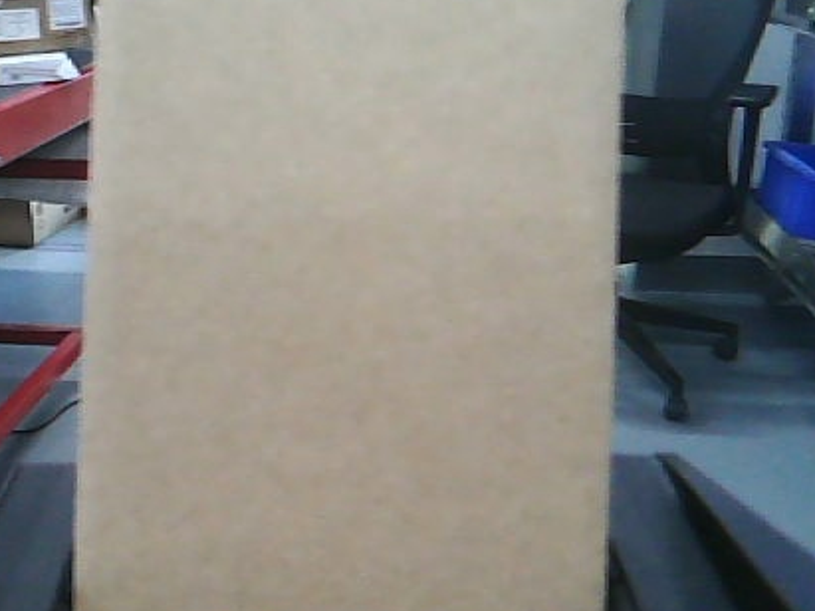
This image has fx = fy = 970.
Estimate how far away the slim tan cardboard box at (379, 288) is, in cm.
8.3
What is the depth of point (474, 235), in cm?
8.2
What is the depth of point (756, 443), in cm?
213.9
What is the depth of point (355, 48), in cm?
8.2
